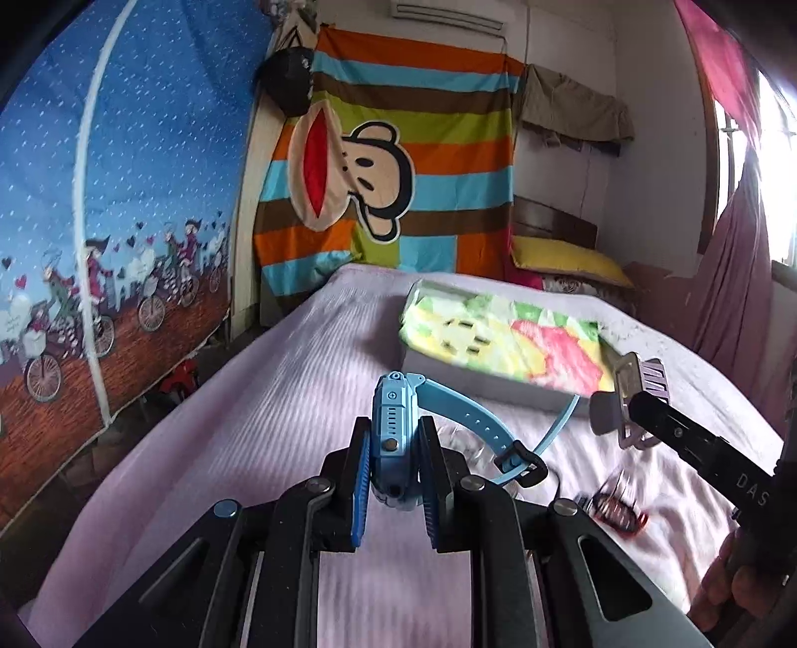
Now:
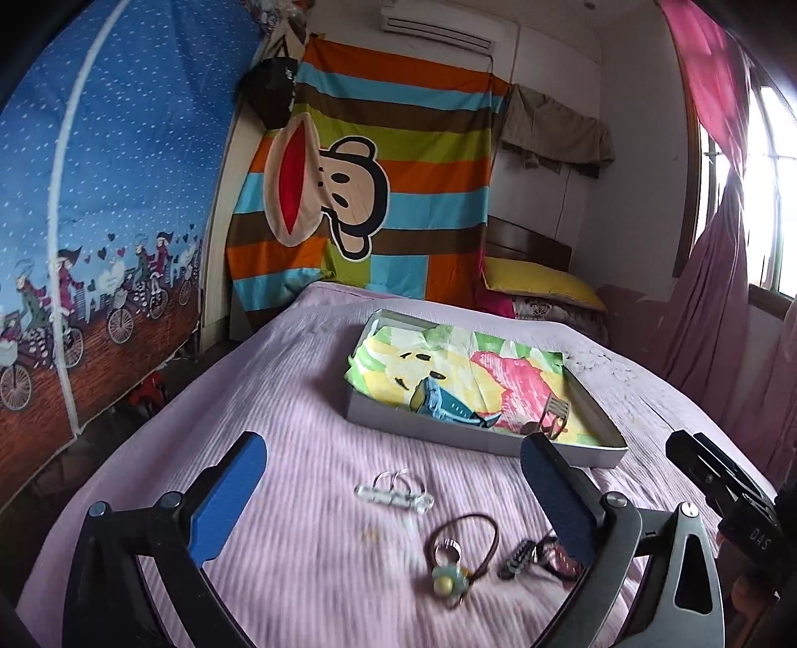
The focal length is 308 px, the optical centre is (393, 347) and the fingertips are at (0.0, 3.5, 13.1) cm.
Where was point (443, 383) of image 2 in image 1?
[488, 347]
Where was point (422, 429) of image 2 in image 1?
[476, 384]
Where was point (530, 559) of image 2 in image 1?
[589, 511]
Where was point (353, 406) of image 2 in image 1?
[407, 362]
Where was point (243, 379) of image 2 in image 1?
[289, 346]
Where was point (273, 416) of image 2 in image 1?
[328, 374]
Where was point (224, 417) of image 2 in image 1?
[275, 380]
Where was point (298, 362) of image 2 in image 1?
[346, 327]
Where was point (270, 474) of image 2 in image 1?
[331, 425]
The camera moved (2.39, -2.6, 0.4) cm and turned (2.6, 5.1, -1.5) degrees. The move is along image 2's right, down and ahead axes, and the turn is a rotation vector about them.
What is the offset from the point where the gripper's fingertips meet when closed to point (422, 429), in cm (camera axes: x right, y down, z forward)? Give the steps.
In image 1: (476, 384)
Lens distortion: small
Corrected for the turn = (476, 384) rotated by (-2.6, -5.1, 1.5) degrees = (446, 399)
Parallax in y = 399 − 429 = -30 px
Pixels from centre = 399 − 347 = 52 px
Depth = (focal length × move down − pixels from centre × move ahead) ÷ parallax = (308 × (-2.6) − 52 × 0.4) ÷ (-30) = (-800.8 − 20.8) ÷ (-30) = -821.6 ÷ (-30) = 27.4 cm
Right of the camera ≈ 2.6 cm
Down from the camera ≈ 7.5 cm
From the fingertips = (right, down, depth) − fingertips = (2.6, 7.5, 27.4) − (0.0, 3.5, 13.1) = (2.6, 4.0, 14.3) cm
Is that point where the fingertips would close? no
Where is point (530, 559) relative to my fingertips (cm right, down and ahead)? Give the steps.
In image 1: (589, 511)
Lens distortion: too large to triangulate
Estimated depth ≈ 17.5 cm
Right of the camera ≈ 10.4 cm
Down from the camera ≈ 16.0 cm
From the fingertips = (right, down, depth) − fingertips = (10.4, 16.0, 17.5) − (0.0, 3.5, 13.1) = (10.4, 12.5, 4.4) cm
Is that point where the fingertips would close? no
